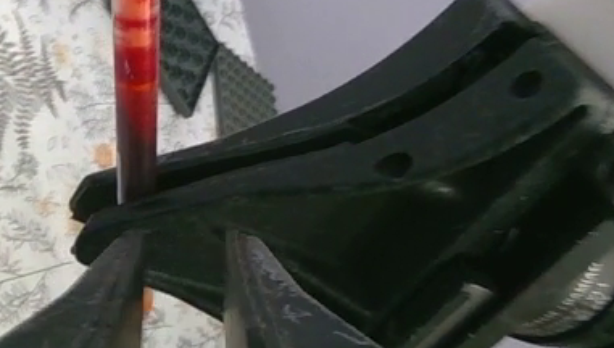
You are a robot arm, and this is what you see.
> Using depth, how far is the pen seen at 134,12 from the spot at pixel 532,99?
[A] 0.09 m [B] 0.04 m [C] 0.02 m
A
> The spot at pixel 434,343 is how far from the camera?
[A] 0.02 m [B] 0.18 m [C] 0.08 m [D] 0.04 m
B
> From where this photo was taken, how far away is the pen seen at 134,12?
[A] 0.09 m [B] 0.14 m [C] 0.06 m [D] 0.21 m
B
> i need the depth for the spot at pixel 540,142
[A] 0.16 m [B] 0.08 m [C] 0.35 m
A
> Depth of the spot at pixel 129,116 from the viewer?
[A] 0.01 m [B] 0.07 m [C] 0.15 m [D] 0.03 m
C
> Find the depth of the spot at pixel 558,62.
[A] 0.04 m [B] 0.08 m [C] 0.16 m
C
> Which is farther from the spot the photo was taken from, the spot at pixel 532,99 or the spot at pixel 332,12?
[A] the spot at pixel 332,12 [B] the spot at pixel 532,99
A
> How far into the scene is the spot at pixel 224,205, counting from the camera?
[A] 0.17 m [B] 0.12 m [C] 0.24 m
A
